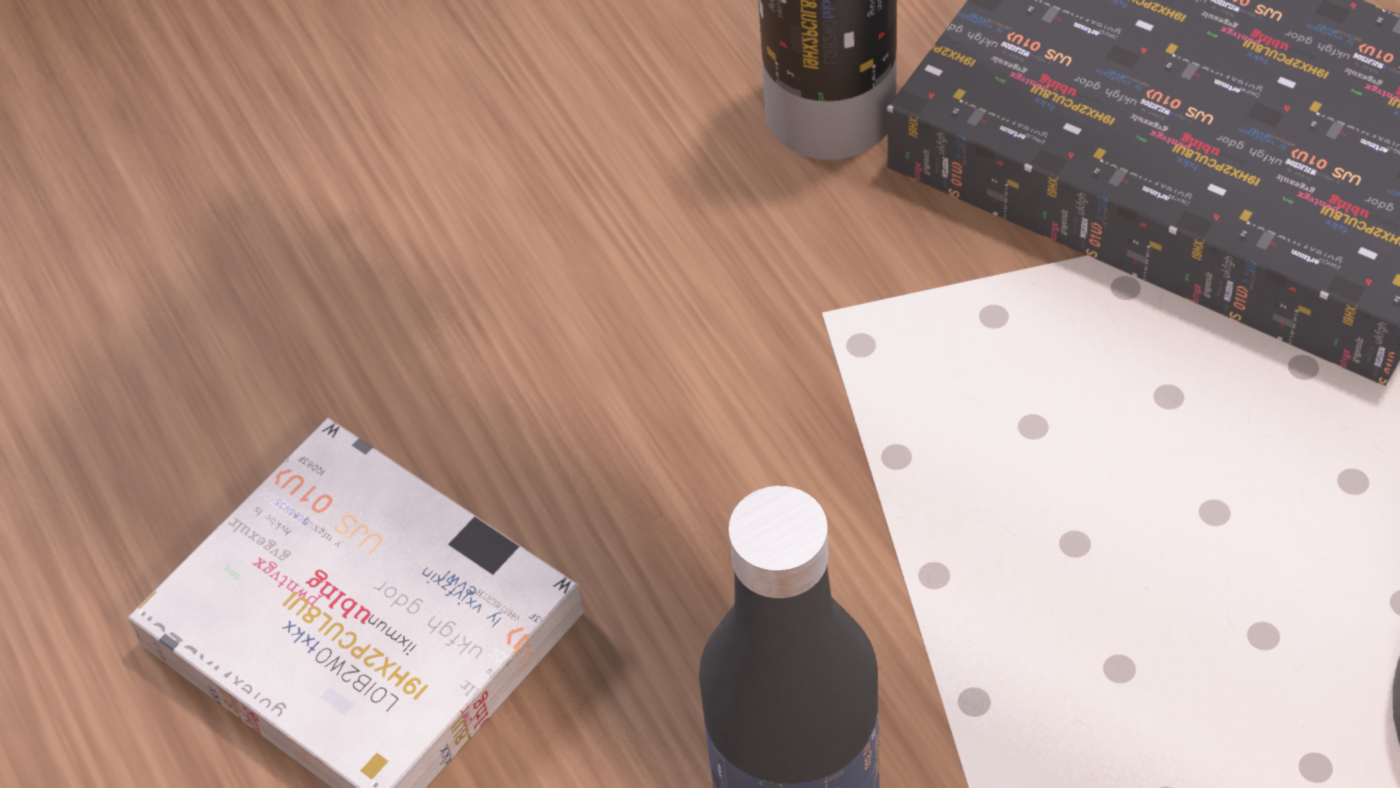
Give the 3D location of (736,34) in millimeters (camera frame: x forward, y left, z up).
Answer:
(1218, -17, 169)

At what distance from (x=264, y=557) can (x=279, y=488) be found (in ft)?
0.11

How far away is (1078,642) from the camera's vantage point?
102.4 centimetres

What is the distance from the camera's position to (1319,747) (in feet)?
3.25

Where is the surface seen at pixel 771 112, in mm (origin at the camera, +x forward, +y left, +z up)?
(1170, -32, 127)

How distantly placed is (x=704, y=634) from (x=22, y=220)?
0.38 m

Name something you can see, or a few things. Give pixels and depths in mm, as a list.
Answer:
- box [357,616]: 1024 mm

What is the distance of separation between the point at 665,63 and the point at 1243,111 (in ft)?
0.88

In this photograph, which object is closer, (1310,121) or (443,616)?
(443,616)

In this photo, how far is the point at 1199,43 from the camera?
3.734 ft

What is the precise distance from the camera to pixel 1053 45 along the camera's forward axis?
114.3cm

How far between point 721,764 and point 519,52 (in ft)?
1.47

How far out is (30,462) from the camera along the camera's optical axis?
3.625ft

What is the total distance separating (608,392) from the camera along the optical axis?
110.7 centimetres

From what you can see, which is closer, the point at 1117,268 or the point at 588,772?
the point at 588,772

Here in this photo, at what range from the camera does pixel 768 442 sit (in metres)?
1.09

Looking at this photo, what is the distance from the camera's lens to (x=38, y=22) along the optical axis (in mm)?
1250
